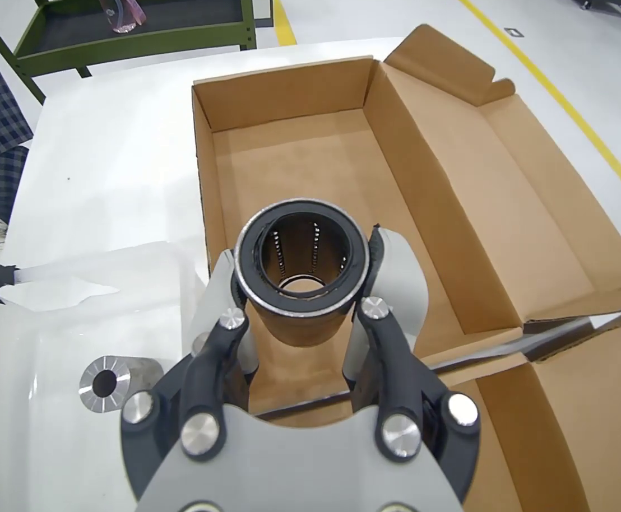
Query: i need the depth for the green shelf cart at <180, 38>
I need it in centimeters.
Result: 66.8 cm
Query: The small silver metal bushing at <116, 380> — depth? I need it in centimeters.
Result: 18.5 cm
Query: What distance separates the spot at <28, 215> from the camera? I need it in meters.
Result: 0.292 m
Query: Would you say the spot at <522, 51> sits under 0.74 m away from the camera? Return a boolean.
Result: false
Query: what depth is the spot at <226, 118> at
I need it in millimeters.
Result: 323 mm
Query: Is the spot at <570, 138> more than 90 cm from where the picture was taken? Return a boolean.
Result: true
